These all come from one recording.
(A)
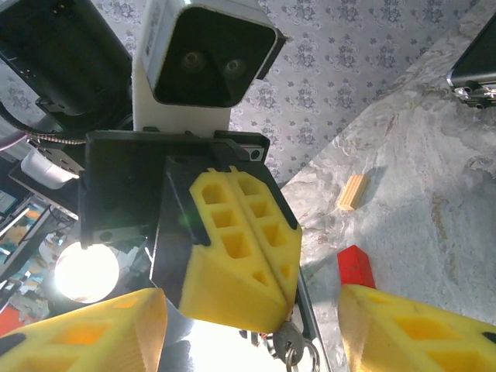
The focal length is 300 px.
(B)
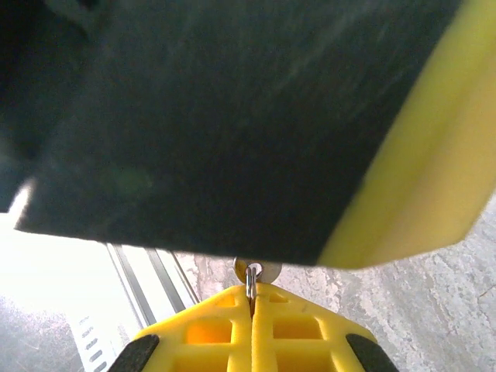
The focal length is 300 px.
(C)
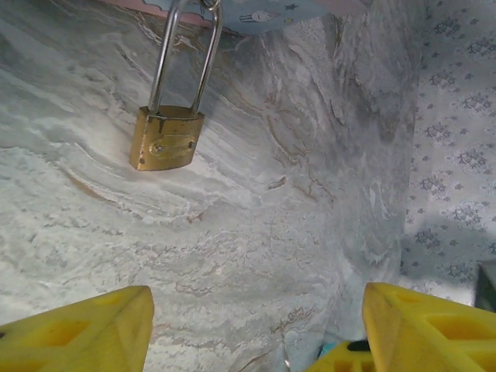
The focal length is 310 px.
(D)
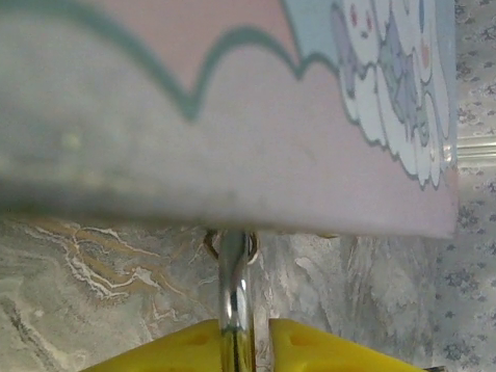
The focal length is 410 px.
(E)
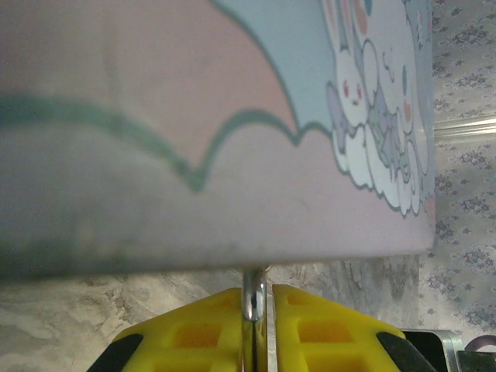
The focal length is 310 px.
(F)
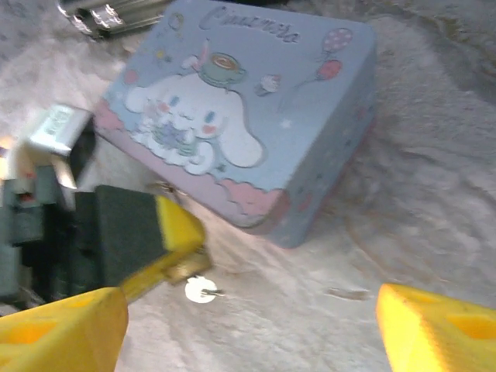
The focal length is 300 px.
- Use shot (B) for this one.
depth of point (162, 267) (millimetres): 242
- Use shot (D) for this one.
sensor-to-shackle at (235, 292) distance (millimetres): 72
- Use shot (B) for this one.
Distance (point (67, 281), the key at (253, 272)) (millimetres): 272
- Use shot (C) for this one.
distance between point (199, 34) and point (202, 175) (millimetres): 74
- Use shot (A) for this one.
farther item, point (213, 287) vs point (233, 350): point (233, 350)
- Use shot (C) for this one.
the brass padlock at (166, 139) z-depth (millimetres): 126
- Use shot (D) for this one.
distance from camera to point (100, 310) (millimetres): 103
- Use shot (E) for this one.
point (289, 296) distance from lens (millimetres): 80
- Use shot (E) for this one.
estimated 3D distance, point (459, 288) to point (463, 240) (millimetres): 100
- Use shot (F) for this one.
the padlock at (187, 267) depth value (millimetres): 187
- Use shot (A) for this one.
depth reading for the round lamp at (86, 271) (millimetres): 581
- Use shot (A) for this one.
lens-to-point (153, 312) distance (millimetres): 84
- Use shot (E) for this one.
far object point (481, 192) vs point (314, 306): point (481, 192)
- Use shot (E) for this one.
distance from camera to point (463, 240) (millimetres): 631
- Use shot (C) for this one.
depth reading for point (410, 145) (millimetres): 584
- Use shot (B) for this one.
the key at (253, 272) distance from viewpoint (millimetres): 91
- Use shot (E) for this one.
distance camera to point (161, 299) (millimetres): 103
